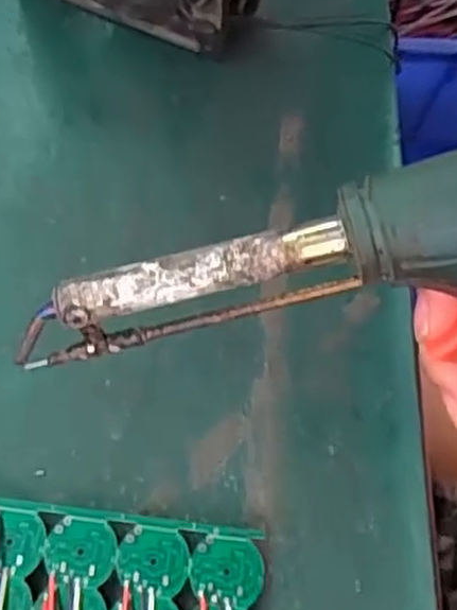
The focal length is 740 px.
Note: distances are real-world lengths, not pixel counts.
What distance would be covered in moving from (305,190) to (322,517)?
0.418 feet

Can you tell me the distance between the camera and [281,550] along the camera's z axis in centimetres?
23.7

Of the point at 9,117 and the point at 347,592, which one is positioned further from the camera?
the point at 9,117

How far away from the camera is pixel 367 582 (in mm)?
236

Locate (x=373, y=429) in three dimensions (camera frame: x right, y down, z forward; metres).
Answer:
(0.048, 0.040, 0.254)

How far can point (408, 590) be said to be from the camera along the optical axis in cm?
23.7

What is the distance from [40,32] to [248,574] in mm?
257

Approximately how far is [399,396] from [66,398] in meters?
0.11

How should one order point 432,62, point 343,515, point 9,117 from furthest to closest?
point 432,62 → point 9,117 → point 343,515

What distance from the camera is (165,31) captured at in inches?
13.09

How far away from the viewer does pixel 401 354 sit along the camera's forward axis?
0.858 feet

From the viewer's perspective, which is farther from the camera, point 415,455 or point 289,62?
point 289,62

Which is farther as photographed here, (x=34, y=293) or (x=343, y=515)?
(x=34, y=293)

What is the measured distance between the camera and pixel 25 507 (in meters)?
0.23

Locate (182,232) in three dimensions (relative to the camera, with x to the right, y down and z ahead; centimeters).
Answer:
(-1.8, -2.9, 29.0)

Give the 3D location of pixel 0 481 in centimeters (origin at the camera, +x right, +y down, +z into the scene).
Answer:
(-7.4, 5.7, 24.1)

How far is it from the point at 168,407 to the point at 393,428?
7.5 cm

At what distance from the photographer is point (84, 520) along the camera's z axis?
23.0cm

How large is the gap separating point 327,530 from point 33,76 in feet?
0.74

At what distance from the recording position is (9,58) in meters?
0.33

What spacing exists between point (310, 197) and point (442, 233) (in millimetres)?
122

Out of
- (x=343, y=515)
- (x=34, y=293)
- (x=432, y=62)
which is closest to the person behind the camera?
(x=343, y=515)

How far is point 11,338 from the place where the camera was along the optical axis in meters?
0.26
